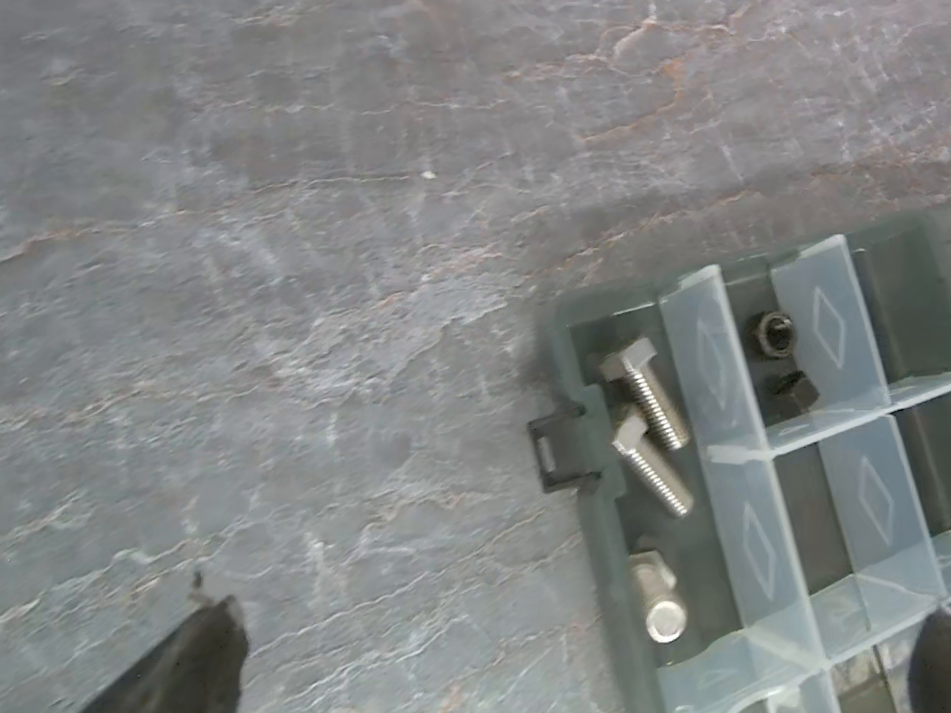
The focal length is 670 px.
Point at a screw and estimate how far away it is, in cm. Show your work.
Pixel: (628, 363)
Opposite edges: (621, 349), (678, 449)
Apparent size = sqrt((678 - 621)^2 + (449 - 349)^2) = 115 px
Actual size ≈ 4.8 cm
Distance from the camera = focal length * actual size / apparent size = 670 * 4.8 / 115 = 28.0 cm
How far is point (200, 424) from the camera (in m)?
0.247
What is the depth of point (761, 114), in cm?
35.5
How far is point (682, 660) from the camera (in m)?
0.277
